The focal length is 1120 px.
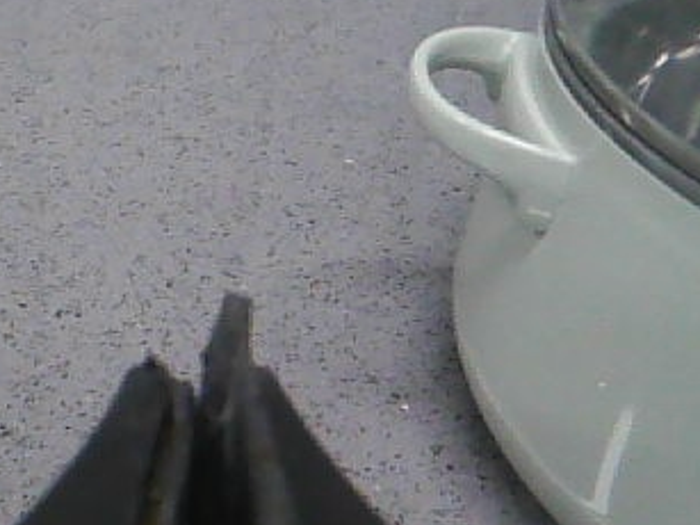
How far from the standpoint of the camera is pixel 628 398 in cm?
29.6

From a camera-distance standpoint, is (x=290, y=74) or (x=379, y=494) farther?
(x=290, y=74)

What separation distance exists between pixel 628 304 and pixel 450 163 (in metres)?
0.238

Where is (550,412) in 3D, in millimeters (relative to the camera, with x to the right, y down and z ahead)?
(54, 40, 319)

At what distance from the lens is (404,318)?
426 millimetres

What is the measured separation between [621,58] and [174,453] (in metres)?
0.281

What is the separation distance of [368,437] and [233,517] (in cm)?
27.7

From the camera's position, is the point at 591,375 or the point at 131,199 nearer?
the point at 591,375

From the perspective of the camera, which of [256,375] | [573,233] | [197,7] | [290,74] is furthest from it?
[197,7]

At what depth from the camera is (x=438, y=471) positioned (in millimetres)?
368

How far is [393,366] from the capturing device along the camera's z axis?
15.89 inches

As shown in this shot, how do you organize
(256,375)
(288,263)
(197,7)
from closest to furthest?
(256,375) → (288,263) → (197,7)

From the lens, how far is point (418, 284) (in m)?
0.444

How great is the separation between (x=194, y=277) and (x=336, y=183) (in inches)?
3.71

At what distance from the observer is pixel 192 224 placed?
454 millimetres

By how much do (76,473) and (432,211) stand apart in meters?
0.395

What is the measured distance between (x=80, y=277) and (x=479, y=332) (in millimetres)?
156

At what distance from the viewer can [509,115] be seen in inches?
12.86

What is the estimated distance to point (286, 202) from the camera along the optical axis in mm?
476

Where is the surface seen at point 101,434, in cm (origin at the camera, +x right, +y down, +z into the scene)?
(-2.4, 1.6, 10.6)

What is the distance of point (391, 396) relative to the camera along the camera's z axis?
1.286 ft

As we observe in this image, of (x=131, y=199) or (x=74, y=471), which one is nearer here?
(x=74, y=471)

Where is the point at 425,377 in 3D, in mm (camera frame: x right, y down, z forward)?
(26, 40, 402)
